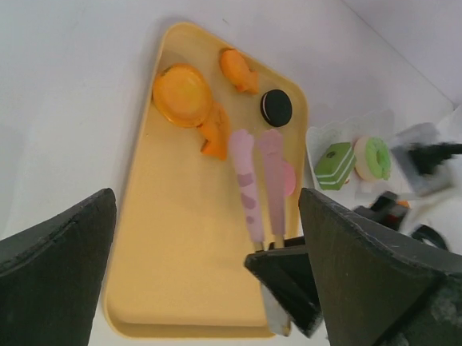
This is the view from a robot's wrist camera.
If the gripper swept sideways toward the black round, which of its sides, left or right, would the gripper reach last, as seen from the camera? right
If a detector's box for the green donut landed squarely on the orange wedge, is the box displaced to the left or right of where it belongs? left
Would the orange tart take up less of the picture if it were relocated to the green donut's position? yes
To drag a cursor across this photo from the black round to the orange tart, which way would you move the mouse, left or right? left
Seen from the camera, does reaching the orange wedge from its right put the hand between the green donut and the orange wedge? yes
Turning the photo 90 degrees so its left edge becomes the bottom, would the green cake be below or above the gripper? above
